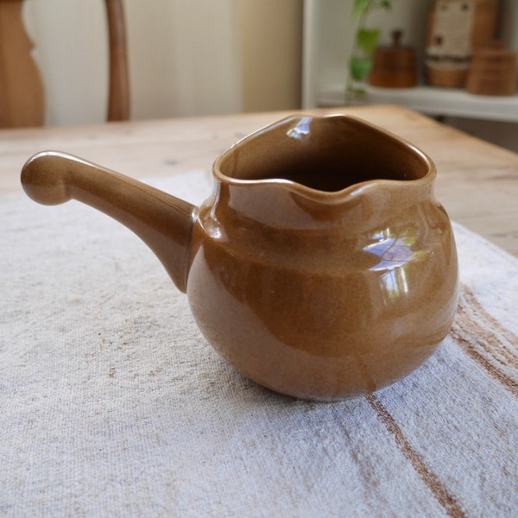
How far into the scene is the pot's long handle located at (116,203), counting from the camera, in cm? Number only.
40.3

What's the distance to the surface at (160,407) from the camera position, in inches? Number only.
15.5

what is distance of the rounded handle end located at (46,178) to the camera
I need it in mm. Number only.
402

